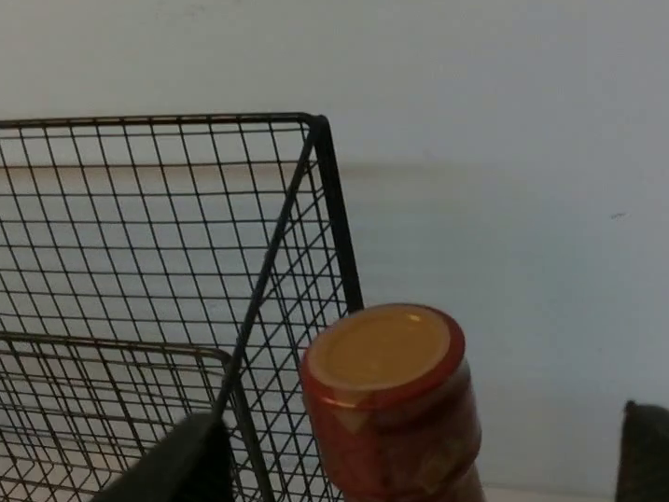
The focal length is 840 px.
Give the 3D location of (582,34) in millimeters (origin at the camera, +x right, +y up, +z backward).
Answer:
(98, 85, -328)

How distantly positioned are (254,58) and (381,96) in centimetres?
5.9

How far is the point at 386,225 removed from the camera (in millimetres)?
407

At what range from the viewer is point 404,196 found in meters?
0.40

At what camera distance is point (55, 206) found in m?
0.46

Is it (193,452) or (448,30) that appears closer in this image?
(193,452)

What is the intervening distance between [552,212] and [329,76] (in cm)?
11.6

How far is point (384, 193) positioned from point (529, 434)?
158 mm

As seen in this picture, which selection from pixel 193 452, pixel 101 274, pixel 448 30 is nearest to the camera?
pixel 193 452

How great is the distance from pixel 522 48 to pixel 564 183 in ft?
0.21

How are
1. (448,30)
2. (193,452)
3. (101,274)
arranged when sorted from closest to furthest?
(193,452) → (448,30) → (101,274)

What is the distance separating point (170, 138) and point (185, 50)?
0.04 m

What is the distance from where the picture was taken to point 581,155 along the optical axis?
354 mm

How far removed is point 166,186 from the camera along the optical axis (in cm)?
41.6

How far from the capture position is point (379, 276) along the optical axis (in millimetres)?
424

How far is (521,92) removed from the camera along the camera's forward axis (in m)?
0.35

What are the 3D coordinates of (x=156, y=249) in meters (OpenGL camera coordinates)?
(-0.094, 0.001, -0.457)

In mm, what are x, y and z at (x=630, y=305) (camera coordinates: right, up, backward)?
(138, -25, -386)

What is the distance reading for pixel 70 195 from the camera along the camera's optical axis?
0.43 meters

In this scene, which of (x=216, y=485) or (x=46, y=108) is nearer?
(x=216, y=485)

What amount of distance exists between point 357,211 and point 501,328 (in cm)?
9.3

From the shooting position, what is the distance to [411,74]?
1.185ft

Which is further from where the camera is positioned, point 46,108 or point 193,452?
point 46,108
